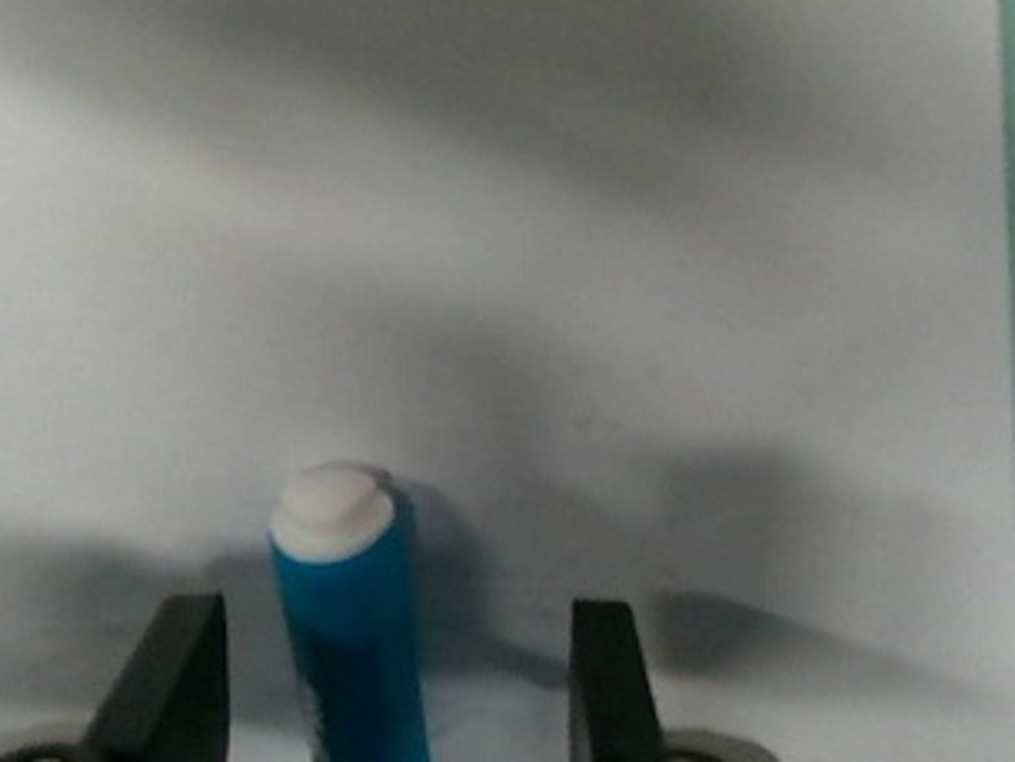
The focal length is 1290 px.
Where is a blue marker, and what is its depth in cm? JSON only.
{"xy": [361, 703], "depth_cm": 15.7}
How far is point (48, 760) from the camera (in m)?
0.118
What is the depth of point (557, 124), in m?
0.150
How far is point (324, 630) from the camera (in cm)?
15.3
